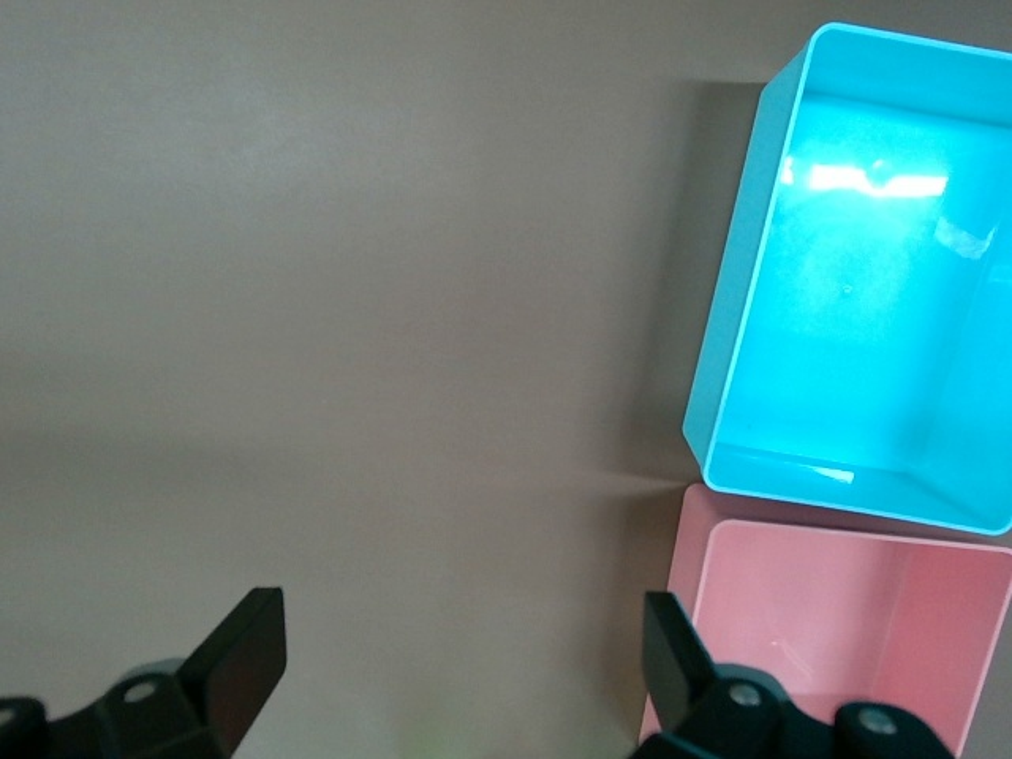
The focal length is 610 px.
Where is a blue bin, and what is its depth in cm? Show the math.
Position in the image: (736, 317)
Opposite edges: (841, 509), (919, 38)
Size in pixels = √((919 − 841)² + (509 − 38)²) = 477 px
Physical size ≈ 32.4 cm
Distance = focal length × physical size ÷ size in pixels = 610 × 32.4 ÷ 477 = 41.4 cm
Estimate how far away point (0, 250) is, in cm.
51.9
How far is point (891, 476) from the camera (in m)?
0.541
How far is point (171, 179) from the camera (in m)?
0.505
